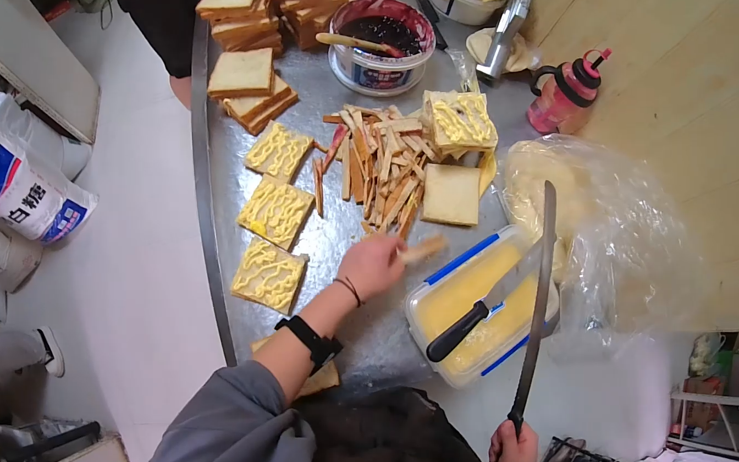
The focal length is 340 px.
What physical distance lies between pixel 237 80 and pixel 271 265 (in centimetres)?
35.6

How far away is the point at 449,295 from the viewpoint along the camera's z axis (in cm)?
51.2

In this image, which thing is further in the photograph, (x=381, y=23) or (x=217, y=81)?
(x=381, y=23)

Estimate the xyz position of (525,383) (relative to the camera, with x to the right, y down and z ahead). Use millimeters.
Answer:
(205, 191, 372)

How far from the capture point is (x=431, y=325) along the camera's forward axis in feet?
1.65

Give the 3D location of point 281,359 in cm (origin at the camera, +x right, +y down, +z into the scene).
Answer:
(-10.3, 15.2, 37.2)

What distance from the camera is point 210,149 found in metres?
0.58

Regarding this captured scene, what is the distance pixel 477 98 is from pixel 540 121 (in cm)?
25.2

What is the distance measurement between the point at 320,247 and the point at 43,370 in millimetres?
1631

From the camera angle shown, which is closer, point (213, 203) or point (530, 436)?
point (530, 436)

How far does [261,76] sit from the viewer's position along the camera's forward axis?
1.860 feet

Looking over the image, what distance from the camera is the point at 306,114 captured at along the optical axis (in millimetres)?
641

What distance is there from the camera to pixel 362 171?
59.6cm

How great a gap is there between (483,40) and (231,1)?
601mm

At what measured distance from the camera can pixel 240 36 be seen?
0.57 meters

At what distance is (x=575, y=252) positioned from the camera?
0.47 meters

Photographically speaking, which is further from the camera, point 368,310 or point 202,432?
point 368,310

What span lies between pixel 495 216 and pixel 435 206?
5.33 inches

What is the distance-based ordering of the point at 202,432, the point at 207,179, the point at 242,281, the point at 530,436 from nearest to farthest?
the point at 202,432 → the point at 530,436 → the point at 242,281 → the point at 207,179

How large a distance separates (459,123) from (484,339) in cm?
36.1

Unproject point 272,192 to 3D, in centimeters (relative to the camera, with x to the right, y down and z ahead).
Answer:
(-16.7, -6.8, 57.1)

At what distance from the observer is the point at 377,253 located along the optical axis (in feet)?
1.53

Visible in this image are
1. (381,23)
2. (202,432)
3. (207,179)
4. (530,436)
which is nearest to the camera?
(202,432)
